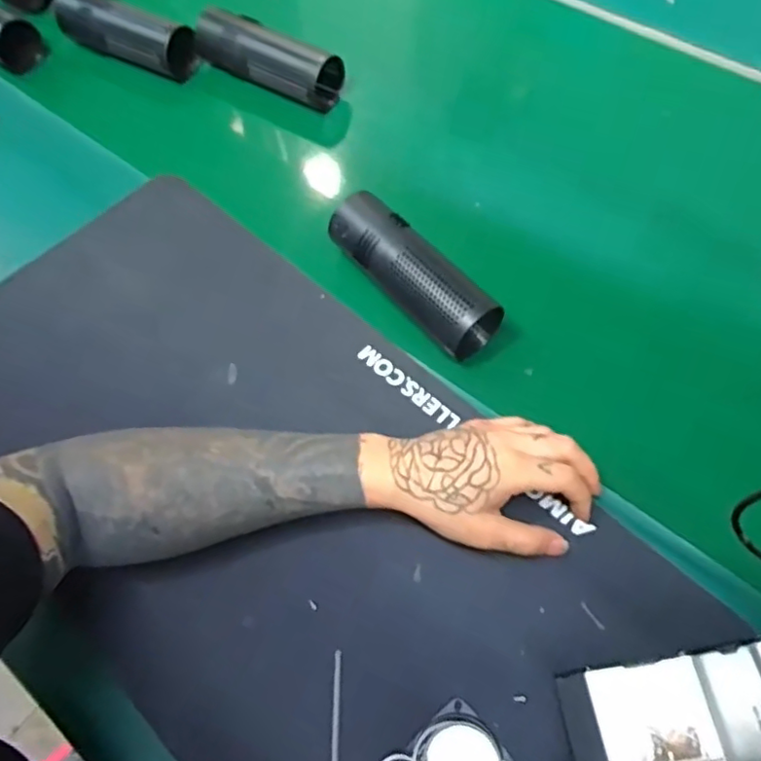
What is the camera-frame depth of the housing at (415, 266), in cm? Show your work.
Edge pixels: (338, 206), (489, 342)
Real size across the view ≈ 16.7 cm
Size in the image = √((489 - 338)² + (342 - 206)²) = 203 px
Focal length ≈ 610 px
Distance = focal length × real size / size in the image = 610 × 16.7 / 203 = 50.2 cm
